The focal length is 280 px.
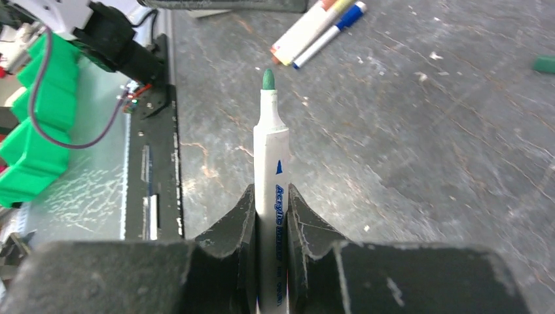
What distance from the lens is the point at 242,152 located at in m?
0.367

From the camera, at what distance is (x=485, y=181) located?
22.4 centimetres

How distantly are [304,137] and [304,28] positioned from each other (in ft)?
0.505

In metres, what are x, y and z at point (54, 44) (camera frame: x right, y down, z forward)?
(-0.586, -0.301, 0.742)

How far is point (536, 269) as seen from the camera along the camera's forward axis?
0.193 meters

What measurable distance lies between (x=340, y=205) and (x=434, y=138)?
0.106m

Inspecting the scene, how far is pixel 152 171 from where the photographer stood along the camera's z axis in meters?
0.450

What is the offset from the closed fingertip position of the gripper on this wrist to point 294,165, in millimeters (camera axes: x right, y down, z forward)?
(23, -9, 171)

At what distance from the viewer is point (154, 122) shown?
49.2 cm

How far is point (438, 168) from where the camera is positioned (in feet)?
0.802

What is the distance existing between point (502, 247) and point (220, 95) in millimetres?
373

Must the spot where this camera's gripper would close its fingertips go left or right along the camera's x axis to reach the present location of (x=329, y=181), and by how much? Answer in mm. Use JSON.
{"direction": "right", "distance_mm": 57}

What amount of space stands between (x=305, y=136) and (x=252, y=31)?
8.75 inches

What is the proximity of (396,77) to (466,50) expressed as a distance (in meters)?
0.065

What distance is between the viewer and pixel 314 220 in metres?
0.096

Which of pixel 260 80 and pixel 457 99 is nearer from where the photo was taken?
pixel 457 99

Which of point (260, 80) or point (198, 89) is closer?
point (260, 80)

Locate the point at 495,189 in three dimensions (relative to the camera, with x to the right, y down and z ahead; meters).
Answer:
(0.171, 0.025, 0.219)

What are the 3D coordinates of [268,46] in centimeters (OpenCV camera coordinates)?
(-1.2, -16.3, 41.4)

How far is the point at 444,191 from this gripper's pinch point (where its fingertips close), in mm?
168

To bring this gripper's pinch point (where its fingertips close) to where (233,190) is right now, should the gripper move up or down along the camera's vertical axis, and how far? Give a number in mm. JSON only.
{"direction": "down", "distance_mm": 23}

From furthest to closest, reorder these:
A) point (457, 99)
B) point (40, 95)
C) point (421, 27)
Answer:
point (40, 95)
point (421, 27)
point (457, 99)

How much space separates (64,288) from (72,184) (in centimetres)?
66.7

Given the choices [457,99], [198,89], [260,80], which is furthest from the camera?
[198,89]

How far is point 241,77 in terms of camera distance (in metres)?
0.420

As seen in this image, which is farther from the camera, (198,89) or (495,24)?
(198,89)

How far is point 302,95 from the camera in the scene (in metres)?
0.350
